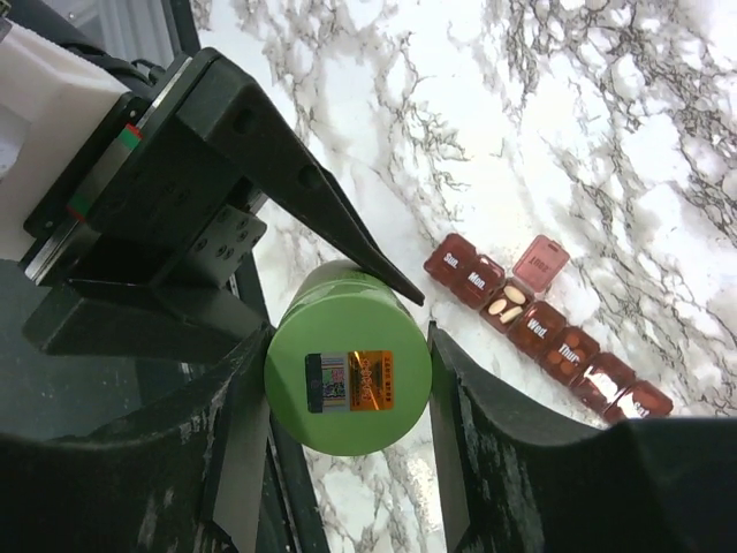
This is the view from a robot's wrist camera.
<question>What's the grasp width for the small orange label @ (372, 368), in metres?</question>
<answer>About 0.012 m, judging by the image.</answer>
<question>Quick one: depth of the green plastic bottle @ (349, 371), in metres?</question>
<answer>Approximately 0.128 m.</answer>
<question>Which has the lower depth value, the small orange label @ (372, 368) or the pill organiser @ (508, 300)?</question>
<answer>The nearer one is the small orange label.</answer>
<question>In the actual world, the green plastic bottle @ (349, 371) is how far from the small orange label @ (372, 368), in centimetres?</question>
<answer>Straight line: 0.7 cm.</answer>
